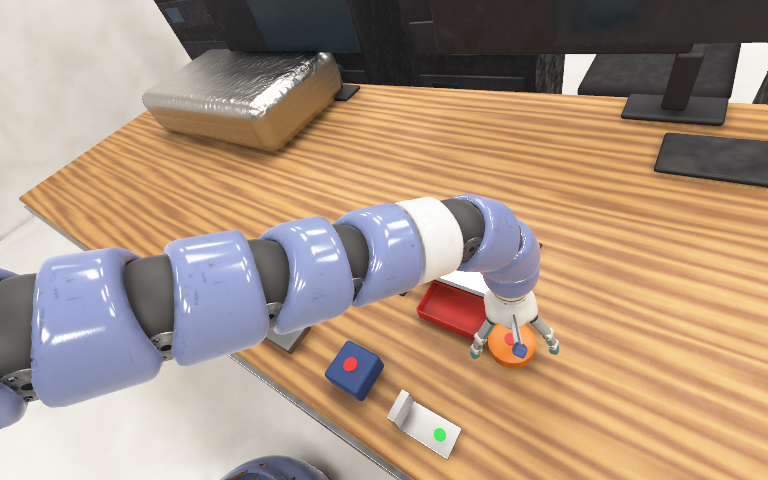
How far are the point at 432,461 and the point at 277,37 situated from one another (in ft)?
5.574

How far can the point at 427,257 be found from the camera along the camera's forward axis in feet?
1.226

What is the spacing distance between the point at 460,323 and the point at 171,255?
0.645 m

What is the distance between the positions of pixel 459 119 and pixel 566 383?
96.0cm

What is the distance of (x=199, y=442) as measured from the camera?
5.340ft

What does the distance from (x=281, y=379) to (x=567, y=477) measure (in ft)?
1.927

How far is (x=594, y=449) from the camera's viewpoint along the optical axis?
0.609 m

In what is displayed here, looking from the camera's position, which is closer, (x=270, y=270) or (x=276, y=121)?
(x=270, y=270)

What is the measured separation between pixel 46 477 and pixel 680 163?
2.746 metres

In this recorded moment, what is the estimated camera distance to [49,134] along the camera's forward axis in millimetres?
3489

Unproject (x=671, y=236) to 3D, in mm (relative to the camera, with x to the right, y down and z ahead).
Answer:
(636, -8, 821)

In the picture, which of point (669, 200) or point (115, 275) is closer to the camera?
point (115, 275)

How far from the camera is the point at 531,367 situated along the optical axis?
0.719 m

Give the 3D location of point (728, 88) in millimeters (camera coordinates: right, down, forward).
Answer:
(1295, -570, 1396)

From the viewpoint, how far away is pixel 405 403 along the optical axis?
691 mm

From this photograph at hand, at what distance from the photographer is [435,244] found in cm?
37.6

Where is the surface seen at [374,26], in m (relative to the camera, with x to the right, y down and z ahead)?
(-0.060, -1.350, 2.348)

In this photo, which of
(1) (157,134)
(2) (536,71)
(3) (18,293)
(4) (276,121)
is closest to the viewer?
(3) (18,293)

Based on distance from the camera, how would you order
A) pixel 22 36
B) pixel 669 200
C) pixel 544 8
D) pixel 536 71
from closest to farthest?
pixel 669 200 < pixel 544 8 < pixel 536 71 < pixel 22 36

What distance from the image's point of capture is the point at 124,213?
153.6cm

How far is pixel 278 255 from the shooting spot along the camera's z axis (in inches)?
12.82

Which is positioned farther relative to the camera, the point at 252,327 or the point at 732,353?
the point at 732,353

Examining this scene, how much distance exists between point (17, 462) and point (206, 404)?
1003 mm
